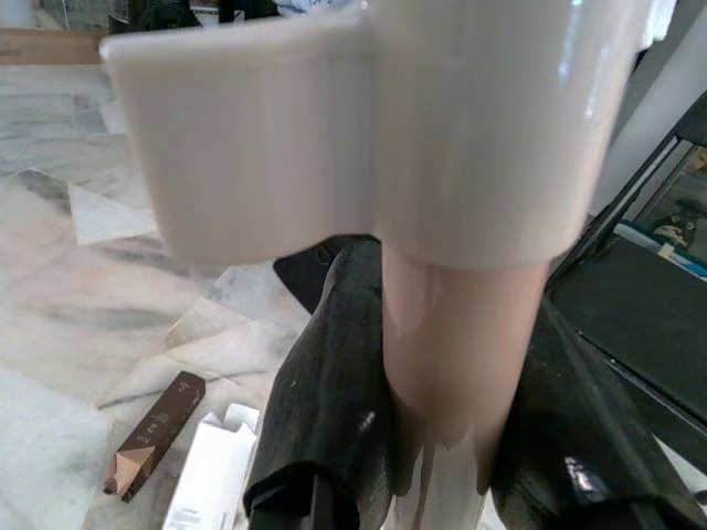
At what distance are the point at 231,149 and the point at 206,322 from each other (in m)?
0.863

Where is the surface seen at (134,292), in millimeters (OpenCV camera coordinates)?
(-439, 64, 884)

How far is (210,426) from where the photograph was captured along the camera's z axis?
2.230ft

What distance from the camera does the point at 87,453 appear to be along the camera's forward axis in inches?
25.38

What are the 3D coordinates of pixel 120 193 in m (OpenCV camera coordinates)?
(-0.581, -0.164, 1.101)

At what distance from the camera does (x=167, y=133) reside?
60mm

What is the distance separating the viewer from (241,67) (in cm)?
5.6

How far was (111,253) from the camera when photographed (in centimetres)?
94.2

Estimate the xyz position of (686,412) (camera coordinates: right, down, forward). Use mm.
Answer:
(340, 157, 457)

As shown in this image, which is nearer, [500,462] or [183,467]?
[500,462]

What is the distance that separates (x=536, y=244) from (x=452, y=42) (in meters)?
0.029

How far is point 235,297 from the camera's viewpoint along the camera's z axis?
933mm

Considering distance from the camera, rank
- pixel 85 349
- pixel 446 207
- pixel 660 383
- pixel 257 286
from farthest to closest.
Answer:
pixel 257 286 > pixel 85 349 > pixel 660 383 > pixel 446 207

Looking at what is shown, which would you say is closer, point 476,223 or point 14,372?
point 476,223

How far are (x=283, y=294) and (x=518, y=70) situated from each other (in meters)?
0.946

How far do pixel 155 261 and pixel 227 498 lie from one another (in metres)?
0.539

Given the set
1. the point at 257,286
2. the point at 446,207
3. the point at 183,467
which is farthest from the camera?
the point at 257,286

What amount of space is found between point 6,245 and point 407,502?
109.1 cm

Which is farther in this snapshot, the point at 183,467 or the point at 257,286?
the point at 257,286

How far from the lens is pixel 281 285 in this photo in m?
0.994

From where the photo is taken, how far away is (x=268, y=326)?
899mm

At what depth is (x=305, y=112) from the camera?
0.197 feet

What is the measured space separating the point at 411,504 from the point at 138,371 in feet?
2.650
